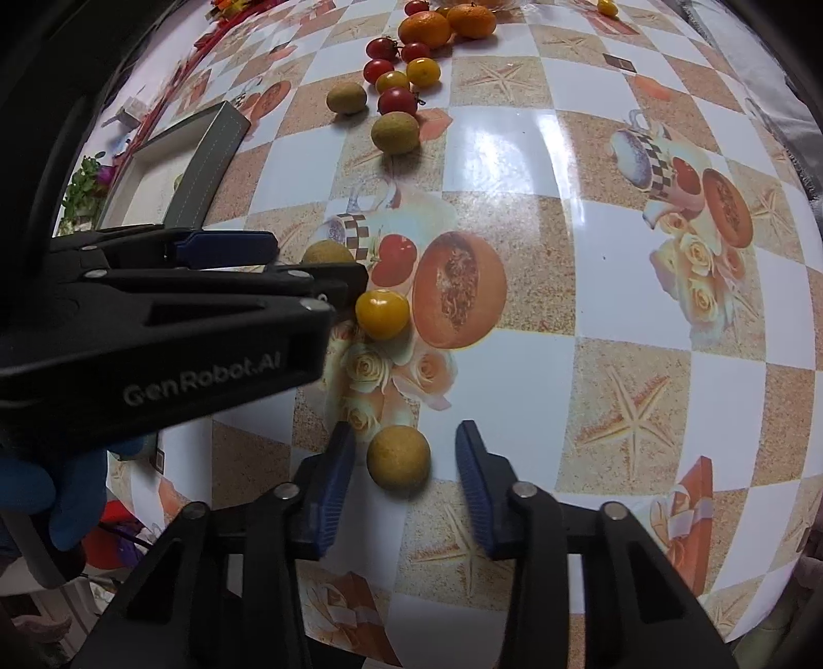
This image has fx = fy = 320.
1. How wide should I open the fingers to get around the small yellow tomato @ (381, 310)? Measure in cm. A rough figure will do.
2 centimeters.
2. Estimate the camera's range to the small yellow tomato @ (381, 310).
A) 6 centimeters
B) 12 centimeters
B)
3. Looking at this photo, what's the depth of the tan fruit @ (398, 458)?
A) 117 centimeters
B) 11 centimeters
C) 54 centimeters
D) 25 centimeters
B)
